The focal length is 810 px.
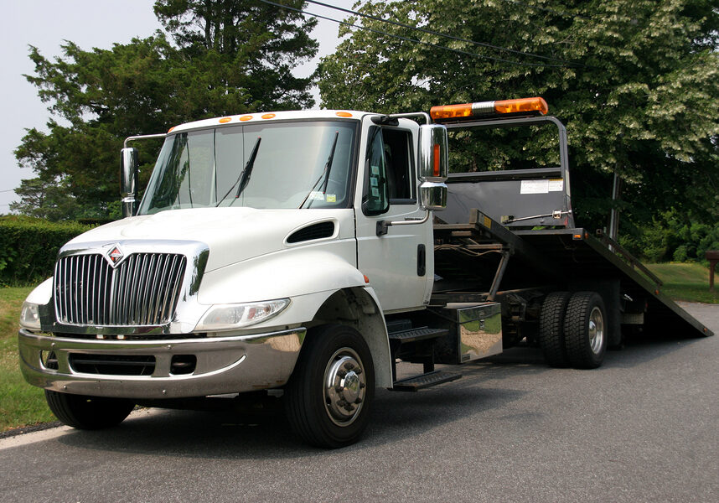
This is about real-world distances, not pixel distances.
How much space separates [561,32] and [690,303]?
26.8 ft

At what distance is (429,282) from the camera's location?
736 centimetres

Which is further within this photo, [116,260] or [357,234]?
[357,234]

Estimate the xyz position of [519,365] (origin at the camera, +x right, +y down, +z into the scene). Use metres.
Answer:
(1.99, 1.43, 10.14)

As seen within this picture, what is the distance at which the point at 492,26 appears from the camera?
2286cm

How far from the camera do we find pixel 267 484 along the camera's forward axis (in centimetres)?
478

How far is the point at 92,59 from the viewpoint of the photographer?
31.1 metres

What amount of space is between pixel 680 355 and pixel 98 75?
23.9 meters

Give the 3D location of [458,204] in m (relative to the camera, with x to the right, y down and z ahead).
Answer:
(1.25, -0.59, 10.19)

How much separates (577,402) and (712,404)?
3.98ft

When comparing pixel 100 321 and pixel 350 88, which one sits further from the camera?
pixel 350 88

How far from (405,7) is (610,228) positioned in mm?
9270

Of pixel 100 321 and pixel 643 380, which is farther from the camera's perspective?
pixel 643 380

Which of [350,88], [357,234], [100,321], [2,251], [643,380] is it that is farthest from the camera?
[350,88]

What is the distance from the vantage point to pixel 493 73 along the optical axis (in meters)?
23.6

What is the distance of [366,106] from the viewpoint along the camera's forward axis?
83.3 ft

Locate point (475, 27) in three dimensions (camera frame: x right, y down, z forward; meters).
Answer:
(3.32, -6.41, 23.23)

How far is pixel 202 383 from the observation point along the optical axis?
16.7 ft

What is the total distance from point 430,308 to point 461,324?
0.32 meters

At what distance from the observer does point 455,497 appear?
4.55m

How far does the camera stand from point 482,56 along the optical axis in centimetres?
2298

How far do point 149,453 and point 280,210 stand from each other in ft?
6.40

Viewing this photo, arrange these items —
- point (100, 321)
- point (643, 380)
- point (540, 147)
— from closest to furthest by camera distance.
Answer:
point (100, 321) < point (643, 380) < point (540, 147)
